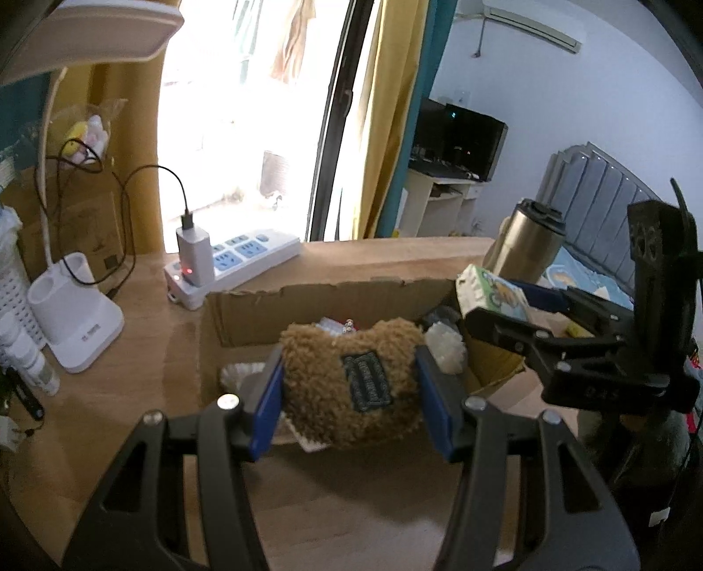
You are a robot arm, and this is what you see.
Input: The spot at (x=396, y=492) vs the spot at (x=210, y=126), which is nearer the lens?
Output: the spot at (x=396, y=492)
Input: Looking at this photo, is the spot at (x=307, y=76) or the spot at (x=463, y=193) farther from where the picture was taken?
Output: the spot at (x=463, y=193)
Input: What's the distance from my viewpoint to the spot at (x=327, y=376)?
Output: 0.095m
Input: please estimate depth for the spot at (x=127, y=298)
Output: 0.249m
